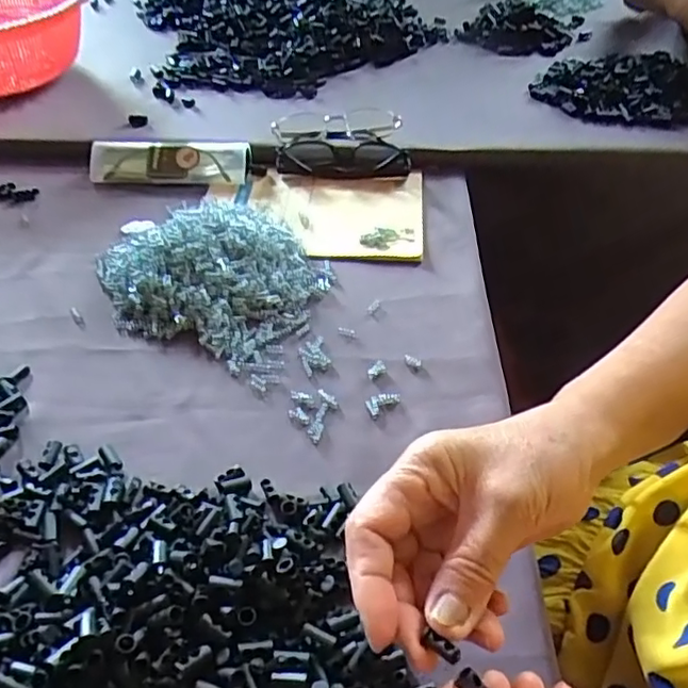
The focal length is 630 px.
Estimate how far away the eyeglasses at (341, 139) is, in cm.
64.2
